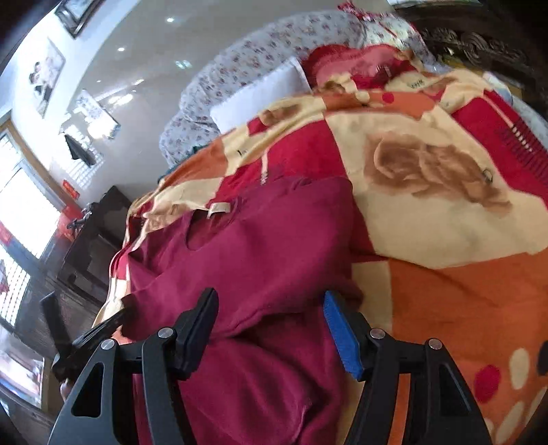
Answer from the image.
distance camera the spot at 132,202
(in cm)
166.6 centimeters.

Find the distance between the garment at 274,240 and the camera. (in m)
0.191 meters.

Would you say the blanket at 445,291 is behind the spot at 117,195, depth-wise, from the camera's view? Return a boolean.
False

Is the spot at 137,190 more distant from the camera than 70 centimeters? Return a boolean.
True

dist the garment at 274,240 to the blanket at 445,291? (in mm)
155 millimeters.

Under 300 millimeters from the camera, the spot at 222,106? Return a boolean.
False

